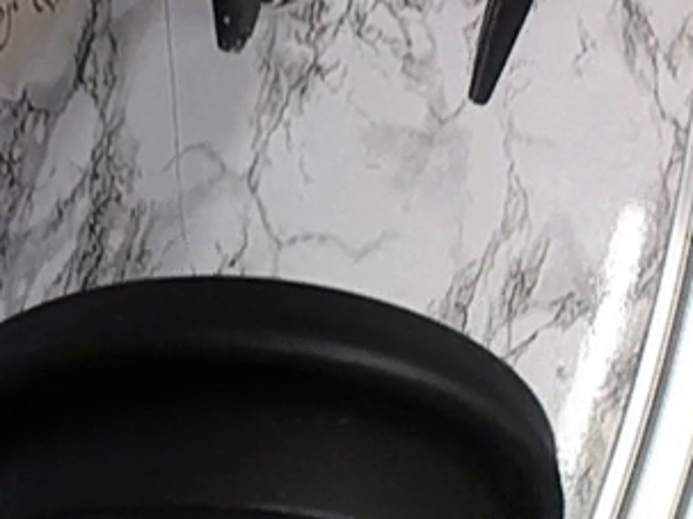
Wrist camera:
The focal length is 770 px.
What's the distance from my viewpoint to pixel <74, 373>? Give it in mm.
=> 73 mm
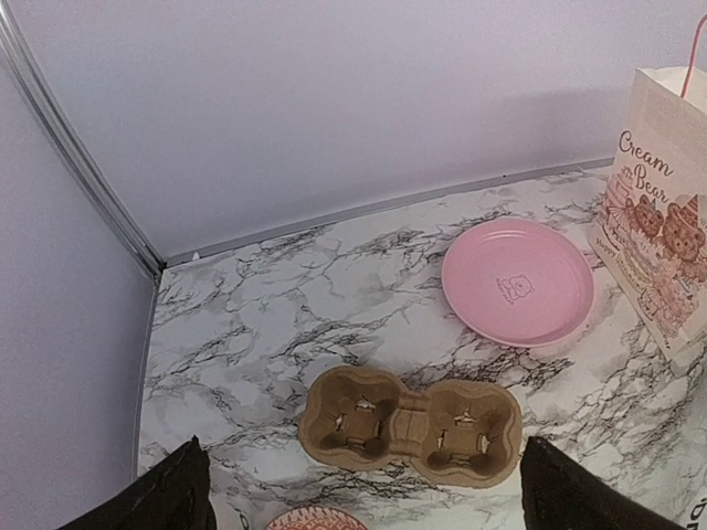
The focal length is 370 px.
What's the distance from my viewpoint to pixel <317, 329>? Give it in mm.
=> 465 mm
